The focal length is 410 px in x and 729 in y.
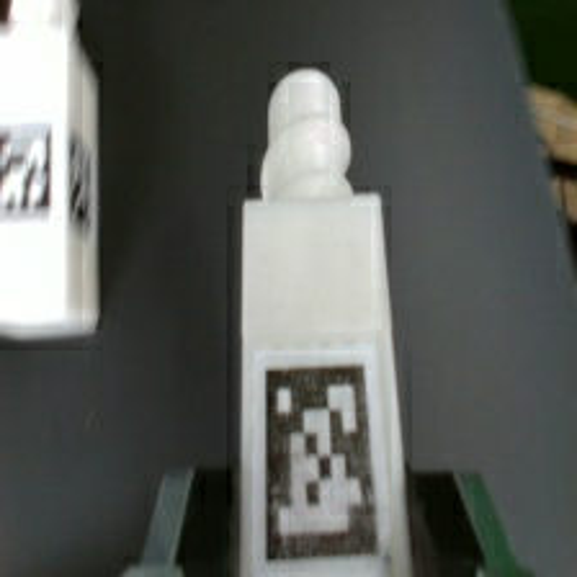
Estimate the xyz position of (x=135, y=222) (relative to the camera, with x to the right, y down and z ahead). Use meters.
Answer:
(-0.069, -0.015, 0.180)

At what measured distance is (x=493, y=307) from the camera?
0.627 feet

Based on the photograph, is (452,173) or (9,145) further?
(452,173)

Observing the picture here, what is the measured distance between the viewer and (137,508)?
0.167 meters

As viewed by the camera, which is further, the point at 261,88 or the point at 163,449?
the point at 261,88

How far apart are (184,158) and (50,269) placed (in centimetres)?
6.3

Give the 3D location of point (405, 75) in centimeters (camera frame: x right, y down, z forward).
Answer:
(5.6, -5.8, 20.1)

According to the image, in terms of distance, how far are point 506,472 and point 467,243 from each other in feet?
0.199

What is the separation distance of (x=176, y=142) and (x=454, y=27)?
5.58 inches

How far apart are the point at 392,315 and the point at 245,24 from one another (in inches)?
4.12

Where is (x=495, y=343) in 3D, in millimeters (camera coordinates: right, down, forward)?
(94, 16, 189)

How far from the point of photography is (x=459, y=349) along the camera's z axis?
187 millimetres

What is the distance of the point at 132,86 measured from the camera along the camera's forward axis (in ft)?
0.614

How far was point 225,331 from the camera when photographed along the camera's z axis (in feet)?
0.584

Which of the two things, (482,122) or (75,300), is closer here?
(75,300)

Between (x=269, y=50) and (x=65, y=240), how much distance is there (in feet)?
0.334

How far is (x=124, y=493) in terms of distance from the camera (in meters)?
0.167

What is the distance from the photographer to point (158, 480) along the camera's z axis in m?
0.169

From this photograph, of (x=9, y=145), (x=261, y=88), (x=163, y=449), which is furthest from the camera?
(x=261, y=88)

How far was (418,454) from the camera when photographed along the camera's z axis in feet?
0.590

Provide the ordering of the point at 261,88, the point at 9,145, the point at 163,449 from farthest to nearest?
the point at 261,88
the point at 163,449
the point at 9,145

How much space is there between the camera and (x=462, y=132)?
7.88 inches

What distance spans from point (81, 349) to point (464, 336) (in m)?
0.169
